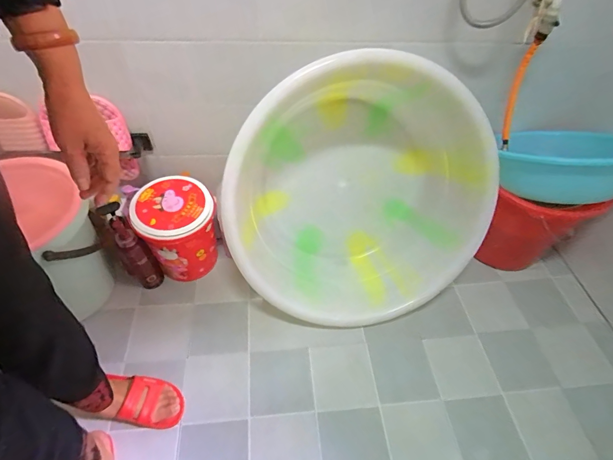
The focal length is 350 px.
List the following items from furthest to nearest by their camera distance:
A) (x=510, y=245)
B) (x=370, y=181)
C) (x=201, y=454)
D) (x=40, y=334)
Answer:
(x=370, y=181), (x=510, y=245), (x=201, y=454), (x=40, y=334)

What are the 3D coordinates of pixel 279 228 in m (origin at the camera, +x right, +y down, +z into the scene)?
(-0.078, -0.004, 0.987)

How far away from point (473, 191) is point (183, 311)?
2.659ft

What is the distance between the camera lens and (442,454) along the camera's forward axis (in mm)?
731

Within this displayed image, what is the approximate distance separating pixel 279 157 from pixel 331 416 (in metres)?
0.658

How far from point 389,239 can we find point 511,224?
1.048ft

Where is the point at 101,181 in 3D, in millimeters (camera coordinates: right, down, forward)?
(-261, -61, 437)

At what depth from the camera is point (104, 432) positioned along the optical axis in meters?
0.721

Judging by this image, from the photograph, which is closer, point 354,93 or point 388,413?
point 388,413

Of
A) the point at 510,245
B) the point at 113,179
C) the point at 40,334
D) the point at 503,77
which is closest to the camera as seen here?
the point at 113,179

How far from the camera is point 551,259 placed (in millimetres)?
1073

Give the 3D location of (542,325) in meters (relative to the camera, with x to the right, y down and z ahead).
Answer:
(0.607, 0.245, 0.897)

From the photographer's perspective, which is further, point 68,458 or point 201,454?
point 201,454

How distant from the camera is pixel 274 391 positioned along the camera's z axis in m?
0.816

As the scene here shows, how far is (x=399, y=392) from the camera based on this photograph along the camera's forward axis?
810mm

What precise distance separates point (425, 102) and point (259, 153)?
0.428 m

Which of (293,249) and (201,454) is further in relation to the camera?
(293,249)

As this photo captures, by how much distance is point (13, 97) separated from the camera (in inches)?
31.48

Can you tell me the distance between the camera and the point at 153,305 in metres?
0.961

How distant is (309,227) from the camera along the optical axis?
1.032m

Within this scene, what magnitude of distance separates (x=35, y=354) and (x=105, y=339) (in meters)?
0.400

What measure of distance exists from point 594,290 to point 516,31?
0.745 meters

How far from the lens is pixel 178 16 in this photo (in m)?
0.716
